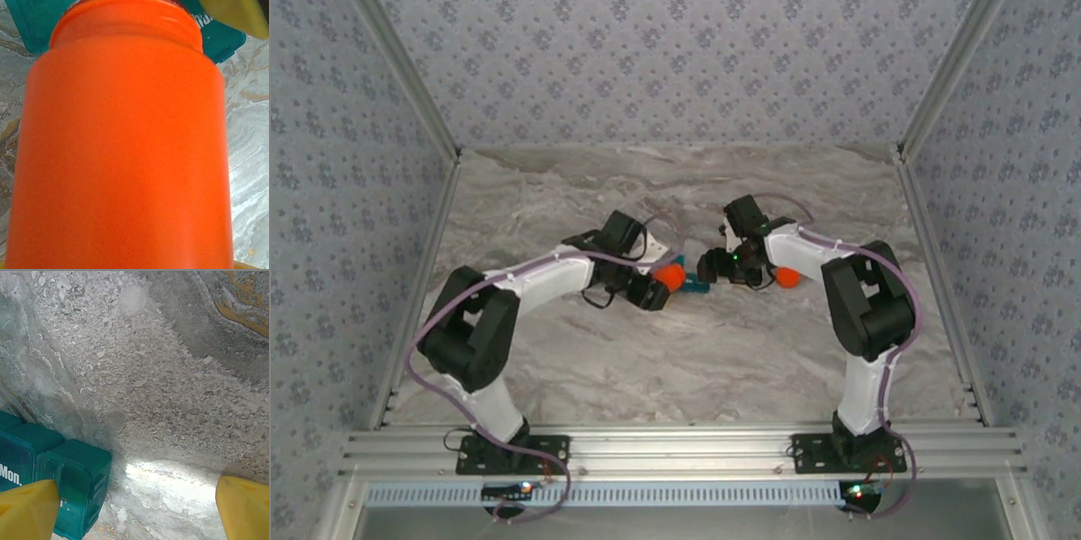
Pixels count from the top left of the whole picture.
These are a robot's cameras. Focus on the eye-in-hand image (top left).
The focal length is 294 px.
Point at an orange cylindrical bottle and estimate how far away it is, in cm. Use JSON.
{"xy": [120, 183], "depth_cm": 5.3}
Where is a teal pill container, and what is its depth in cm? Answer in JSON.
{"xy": [34, 12], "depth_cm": 9.3}
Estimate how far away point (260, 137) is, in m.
0.160
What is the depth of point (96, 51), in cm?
5.8
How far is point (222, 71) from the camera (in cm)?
15.3
